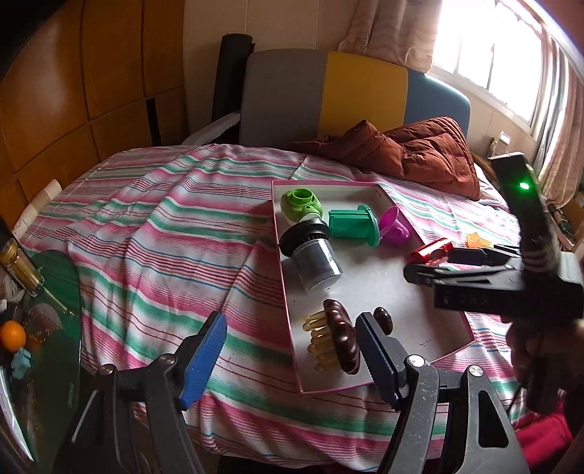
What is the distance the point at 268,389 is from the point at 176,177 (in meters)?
0.43

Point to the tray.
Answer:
(283,269)

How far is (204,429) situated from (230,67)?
1304 millimetres

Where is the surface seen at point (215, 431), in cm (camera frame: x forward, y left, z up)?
(14.1, 6.4, -15.2)

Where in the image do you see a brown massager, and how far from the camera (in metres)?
(341,337), 0.142 metres

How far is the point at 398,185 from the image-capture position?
43.8 centimetres

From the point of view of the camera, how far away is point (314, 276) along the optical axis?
20.8cm

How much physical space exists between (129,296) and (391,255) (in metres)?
0.33

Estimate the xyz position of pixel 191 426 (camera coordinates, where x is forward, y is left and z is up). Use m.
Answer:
(0.138, 0.086, -0.149)

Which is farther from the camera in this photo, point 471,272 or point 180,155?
point 180,155

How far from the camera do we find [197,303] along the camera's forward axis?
218mm

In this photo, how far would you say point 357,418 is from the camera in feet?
0.49

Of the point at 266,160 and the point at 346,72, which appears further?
the point at 346,72

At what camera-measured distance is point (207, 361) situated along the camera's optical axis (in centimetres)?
8.8

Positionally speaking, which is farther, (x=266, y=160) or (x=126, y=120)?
(x=126, y=120)

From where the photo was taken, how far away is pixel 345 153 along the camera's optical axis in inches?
17.73

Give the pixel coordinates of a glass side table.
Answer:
(33,310)

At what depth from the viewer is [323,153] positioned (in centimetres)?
47.5

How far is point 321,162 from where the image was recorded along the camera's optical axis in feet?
1.53

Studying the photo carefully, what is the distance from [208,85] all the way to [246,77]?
41.4cm
